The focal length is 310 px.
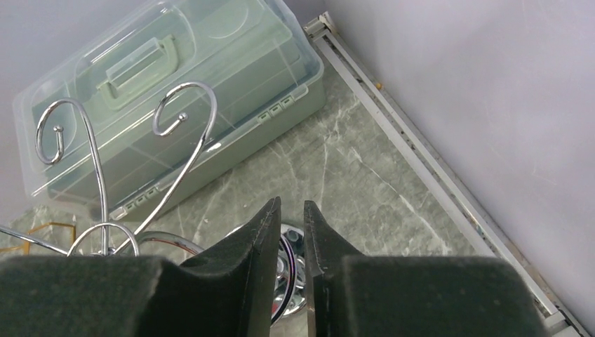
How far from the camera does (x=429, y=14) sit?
309mm

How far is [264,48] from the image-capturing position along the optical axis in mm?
367

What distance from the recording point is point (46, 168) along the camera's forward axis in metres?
0.383

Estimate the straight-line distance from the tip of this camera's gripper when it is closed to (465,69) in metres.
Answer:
0.261

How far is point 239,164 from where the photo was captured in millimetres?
554

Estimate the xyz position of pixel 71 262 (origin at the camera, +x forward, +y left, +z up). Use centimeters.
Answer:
(3.3, 2.6, -1.1)

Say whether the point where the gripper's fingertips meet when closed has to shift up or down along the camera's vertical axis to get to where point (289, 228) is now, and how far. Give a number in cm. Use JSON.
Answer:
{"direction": "down", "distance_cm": 7.9}

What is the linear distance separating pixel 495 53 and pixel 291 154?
34.1 cm

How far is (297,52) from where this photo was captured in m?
0.392

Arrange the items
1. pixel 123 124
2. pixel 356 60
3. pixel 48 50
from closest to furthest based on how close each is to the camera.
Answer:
pixel 123 124 < pixel 48 50 < pixel 356 60

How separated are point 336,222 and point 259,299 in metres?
0.405

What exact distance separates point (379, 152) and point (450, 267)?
47.4 centimetres

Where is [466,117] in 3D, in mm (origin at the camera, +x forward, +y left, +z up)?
(360, -194, 59)

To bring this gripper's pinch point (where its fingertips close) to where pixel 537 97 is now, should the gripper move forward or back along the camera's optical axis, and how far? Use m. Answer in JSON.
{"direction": "forward", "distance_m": 0.092}

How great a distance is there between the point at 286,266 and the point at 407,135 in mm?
287

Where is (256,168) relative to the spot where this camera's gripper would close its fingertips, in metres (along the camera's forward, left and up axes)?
(0.393, 0.077, 0.016)

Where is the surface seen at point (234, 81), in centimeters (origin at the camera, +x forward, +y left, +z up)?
(38.2, 8.7, 10.7)

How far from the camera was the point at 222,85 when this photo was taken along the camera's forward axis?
0.378 metres

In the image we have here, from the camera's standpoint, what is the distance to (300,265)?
46.2 cm

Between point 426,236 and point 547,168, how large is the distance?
19.1 centimetres

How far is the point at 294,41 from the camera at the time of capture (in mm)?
378

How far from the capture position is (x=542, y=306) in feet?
1.287

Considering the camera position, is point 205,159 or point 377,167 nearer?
point 205,159

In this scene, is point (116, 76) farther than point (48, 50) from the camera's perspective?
No

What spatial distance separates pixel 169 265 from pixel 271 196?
486mm

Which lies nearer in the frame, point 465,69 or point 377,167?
point 465,69

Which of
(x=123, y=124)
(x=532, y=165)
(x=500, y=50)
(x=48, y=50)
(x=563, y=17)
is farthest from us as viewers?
(x=48, y=50)
